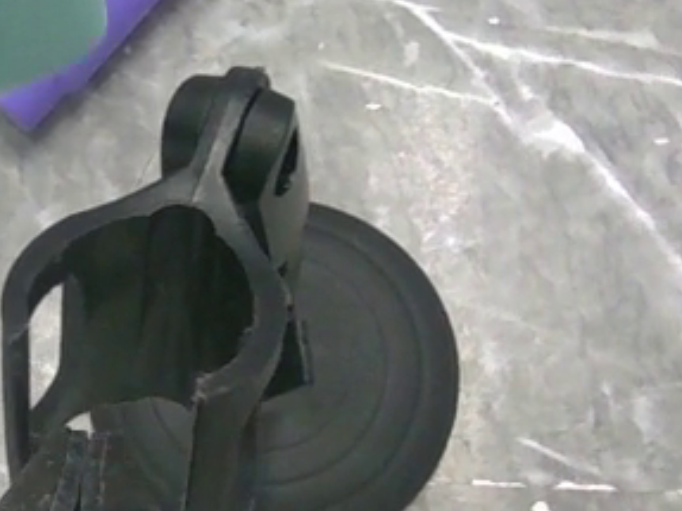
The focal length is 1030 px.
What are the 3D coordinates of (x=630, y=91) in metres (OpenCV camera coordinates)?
(0.091, -0.052, 0.364)

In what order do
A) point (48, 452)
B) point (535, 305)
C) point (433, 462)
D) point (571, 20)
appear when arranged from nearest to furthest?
point (48, 452) < point (433, 462) < point (535, 305) < point (571, 20)

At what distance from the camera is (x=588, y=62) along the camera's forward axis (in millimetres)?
368

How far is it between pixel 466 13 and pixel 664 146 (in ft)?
0.256

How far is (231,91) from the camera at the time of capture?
0.505 ft

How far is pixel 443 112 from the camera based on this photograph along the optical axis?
0.362m

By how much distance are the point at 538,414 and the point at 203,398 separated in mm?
217

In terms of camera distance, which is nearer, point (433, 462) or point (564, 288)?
point (433, 462)

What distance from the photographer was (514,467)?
12.77 inches

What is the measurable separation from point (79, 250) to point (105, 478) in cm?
4.0

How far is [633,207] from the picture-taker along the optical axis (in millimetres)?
351

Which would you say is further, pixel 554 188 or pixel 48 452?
pixel 554 188

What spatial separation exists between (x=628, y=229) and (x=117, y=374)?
8.84 inches

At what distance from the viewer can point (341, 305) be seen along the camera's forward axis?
1.073 ft

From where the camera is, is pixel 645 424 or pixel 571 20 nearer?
pixel 645 424

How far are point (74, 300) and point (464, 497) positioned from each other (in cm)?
19.8

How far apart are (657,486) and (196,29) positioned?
213 mm

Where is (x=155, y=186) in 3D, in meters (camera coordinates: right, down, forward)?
(-0.027, -0.010, 0.147)

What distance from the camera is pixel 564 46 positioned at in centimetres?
36.9

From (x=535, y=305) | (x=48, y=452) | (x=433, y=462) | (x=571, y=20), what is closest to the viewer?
(x=48, y=452)

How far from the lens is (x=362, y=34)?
0.372 metres

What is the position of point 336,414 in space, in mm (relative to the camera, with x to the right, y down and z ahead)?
(-2, 48, 315)

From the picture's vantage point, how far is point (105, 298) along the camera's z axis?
15.2 cm
